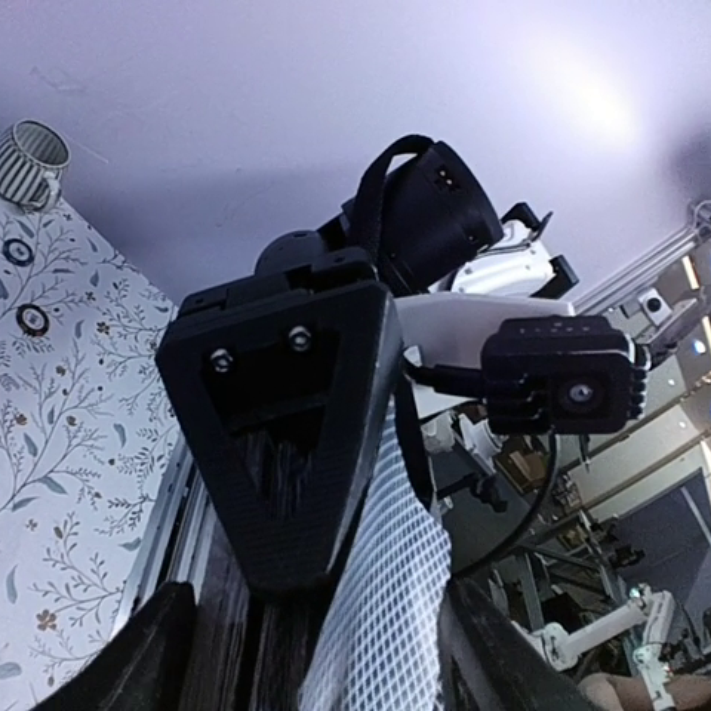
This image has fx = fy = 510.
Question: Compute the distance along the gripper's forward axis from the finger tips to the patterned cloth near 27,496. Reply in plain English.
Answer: 21.4 cm ahead.

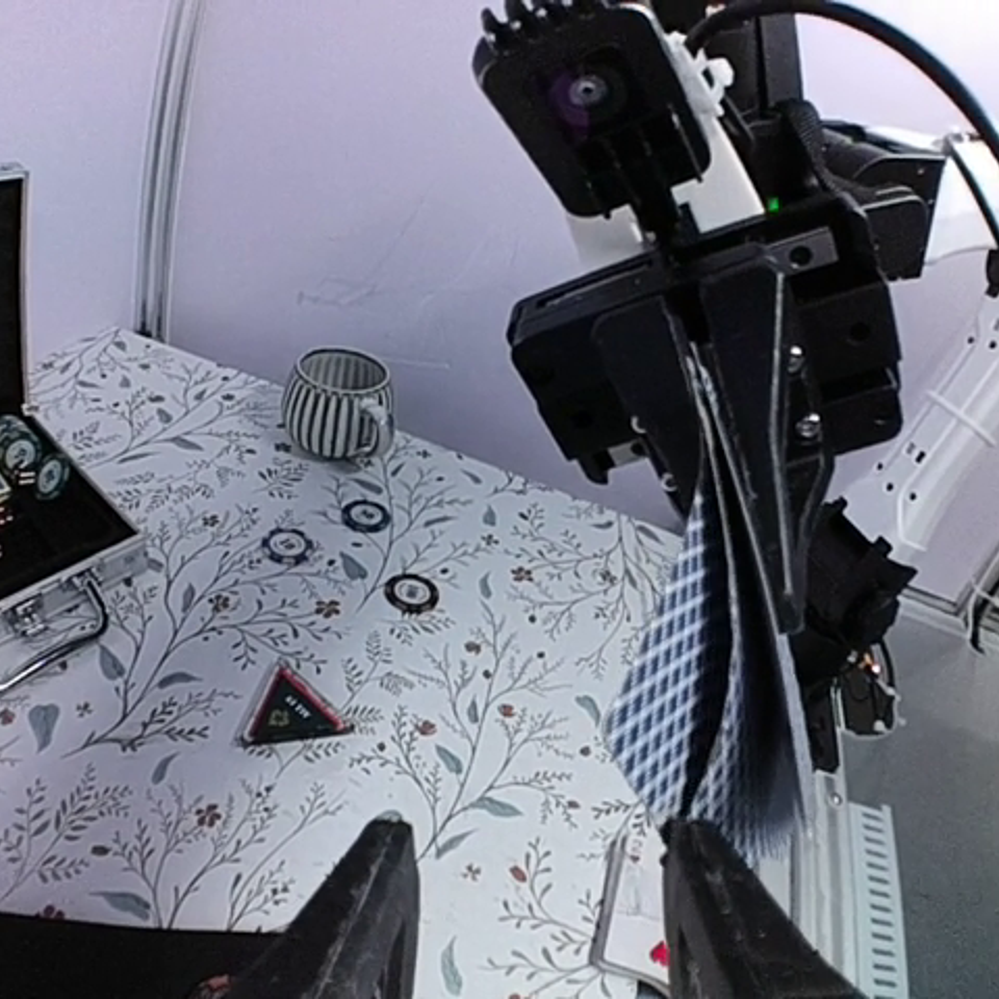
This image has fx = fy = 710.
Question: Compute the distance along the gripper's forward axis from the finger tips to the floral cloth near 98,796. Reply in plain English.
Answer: 13.9 cm ahead.

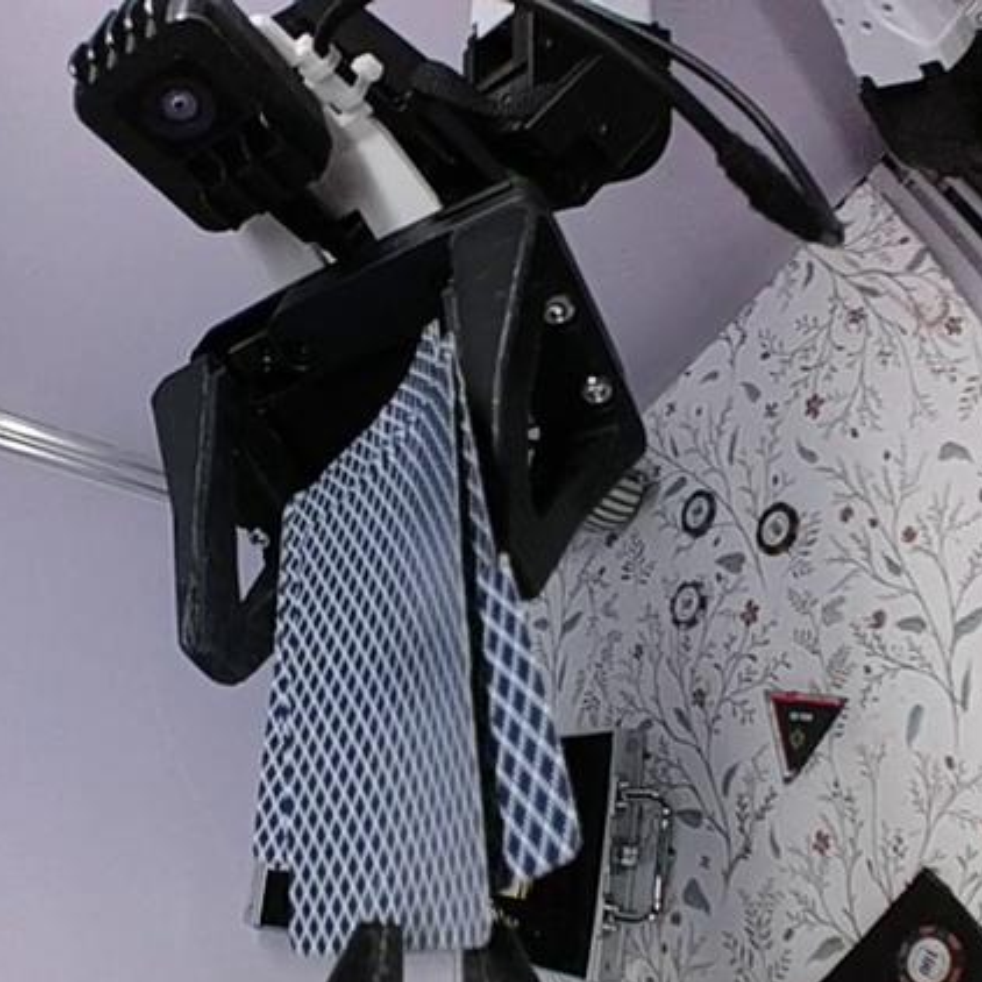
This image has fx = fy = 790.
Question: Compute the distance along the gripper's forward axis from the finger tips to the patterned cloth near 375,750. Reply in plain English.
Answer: 2.9 cm ahead.

